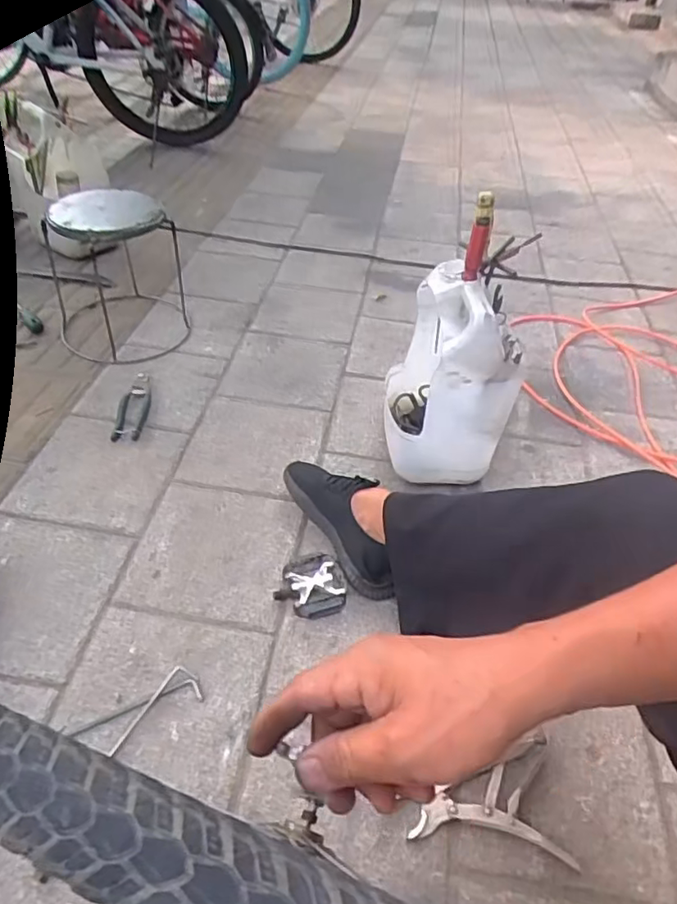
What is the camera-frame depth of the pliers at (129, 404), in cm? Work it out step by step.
Edge pixels: (147, 374), (131, 440)
Physical size across the view ≈ 13.1 cm
Size in the image = sqrt((147 - 131)^2 + (440 - 374)^2) = 68 px
Focal length ≈ 590 px
Depth = focal length * physical size / size in the image = 590 * 13.1 / 68 = 113.7 cm
